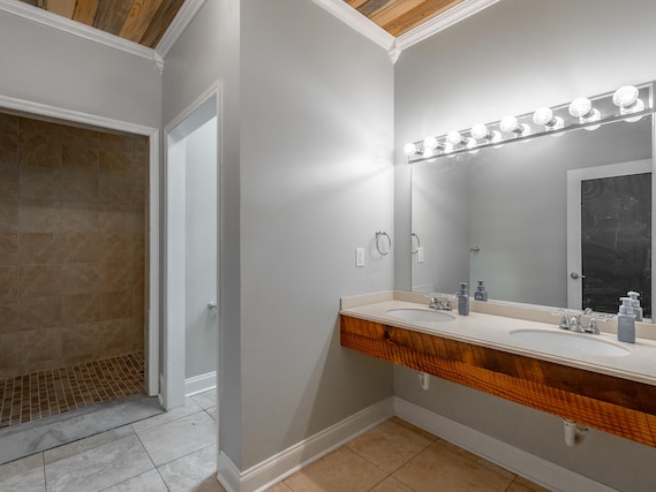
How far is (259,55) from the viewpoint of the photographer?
162 cm

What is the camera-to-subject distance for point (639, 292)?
1.48 metres

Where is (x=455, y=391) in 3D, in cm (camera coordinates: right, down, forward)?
(78, 89, 203)

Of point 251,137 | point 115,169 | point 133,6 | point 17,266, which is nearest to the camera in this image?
point 251,137

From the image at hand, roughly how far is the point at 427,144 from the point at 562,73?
0.73m

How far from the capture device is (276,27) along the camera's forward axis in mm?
1680

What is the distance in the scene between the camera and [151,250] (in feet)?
8.08

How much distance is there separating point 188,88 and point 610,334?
104 inches

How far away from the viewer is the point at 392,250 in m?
2.38

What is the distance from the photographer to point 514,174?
1.87 m

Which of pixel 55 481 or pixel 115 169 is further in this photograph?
pixel 115 169

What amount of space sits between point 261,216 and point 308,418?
1168 mm

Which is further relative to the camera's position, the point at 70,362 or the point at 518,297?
the point at 70,362

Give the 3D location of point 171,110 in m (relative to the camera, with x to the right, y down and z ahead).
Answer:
(-1.12, -0.97, 2.32)

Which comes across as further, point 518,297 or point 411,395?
point 411,395

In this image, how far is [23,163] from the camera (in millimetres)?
2894

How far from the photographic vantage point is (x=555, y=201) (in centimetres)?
174

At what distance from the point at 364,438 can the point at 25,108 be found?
290cm

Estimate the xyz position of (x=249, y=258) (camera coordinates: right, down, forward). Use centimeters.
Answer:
(-38, 6, 158)

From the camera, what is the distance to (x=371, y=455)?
191cm

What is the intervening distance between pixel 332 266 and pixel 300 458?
107 cm

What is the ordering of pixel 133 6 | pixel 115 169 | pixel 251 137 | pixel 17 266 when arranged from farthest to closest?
pixel 115 169 > pixel 17 266 > pixel 133 6 > pixel 251 137

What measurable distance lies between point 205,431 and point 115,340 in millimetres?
1946
